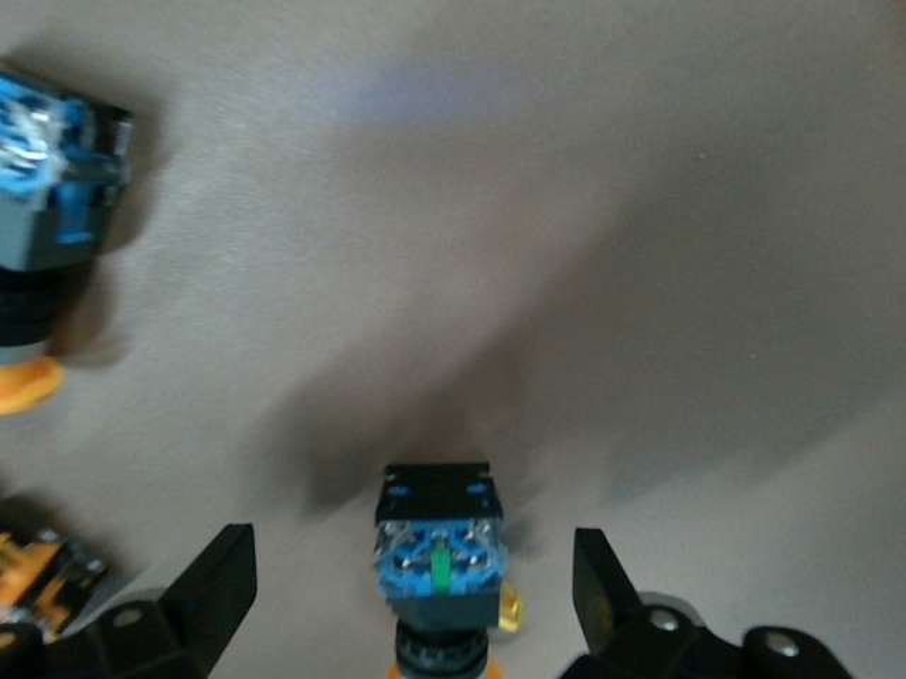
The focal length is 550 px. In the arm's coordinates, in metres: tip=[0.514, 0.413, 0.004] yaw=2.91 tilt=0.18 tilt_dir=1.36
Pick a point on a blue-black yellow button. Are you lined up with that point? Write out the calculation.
Blue-black yellow button: at (439, 545)
Where the gripper would land: (420, 540)
Error right in the picture ≈ 0.006 m
Error up in the picture ≈ 0.010 m
Picture right, in the arm's axes = (cos(yaw), sin(yaw)) = (cos(2.91), sin(2.91)) = (-0.973, 0.230)
Picture up, in the arm's axes = (-sin(yaw), cos(yaw)) = (-0.230, -0.973)
Move = error right × picture right + error up × picture up = 0.006 × (-0.973, 0.230) + 0.010 × (-0.230, -0.973) = (-0.008, -0.008) m
Goal = tip + move = (0.514, 0.413) + (-0.008, -0.008) = (0.506, 0.405) m
Length of the move = √((-0.008)² + (-0.008)²) = 0.011 m
Lined up (within 0.02 m)? 0.011 < 0.02, so yes
